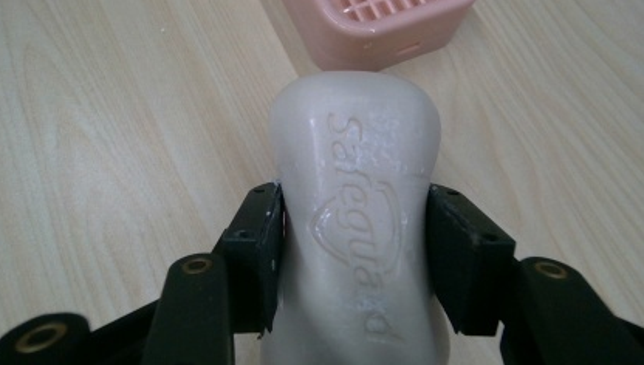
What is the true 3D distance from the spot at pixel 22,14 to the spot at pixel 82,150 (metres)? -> 0.080
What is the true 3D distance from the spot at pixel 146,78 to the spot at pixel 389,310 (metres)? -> 0.158
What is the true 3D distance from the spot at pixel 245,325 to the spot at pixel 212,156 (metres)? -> 0.103
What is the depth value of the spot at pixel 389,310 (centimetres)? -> 6.8
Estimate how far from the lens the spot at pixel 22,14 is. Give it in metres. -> 0.164
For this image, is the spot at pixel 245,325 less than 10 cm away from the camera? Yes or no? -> yes
